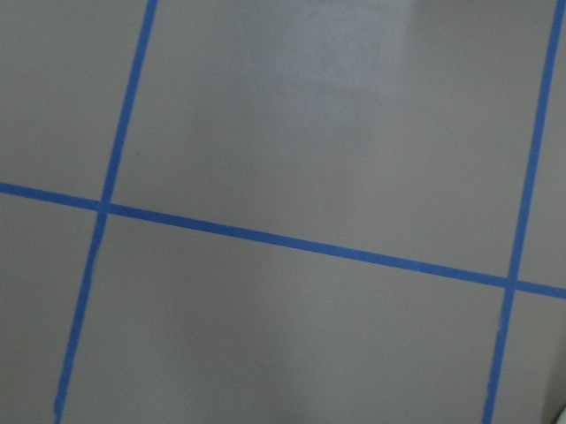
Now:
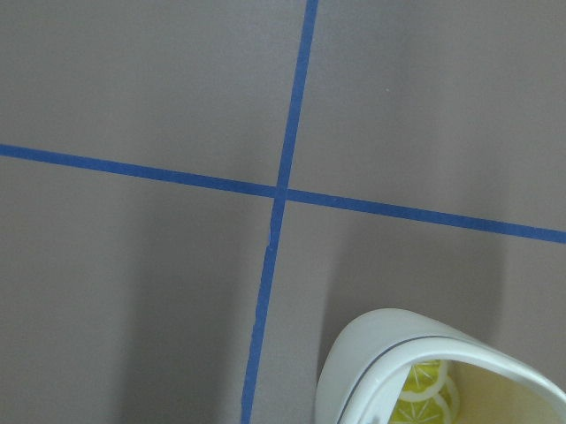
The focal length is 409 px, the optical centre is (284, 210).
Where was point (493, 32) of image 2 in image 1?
out of view
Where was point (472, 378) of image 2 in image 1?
out of view
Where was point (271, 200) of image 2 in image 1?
[503, 290]
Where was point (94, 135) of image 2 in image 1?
[344, 226]
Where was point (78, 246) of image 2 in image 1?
[330, 327]
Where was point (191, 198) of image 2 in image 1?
[432, 286]
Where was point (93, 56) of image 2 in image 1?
[343, 154]
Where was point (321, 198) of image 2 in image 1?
[546, 289]
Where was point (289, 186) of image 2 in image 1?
[519, 278]
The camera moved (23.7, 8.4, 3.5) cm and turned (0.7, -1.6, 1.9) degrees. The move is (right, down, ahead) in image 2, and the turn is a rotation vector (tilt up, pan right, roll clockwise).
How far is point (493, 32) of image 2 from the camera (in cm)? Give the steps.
In image 1: out of view, so can't triangulate
Estimated depth: about 35.9 cm
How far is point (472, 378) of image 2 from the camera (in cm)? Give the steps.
In image 1: out of view, so can't triangulate
Estimated depth: about 32.6 cm
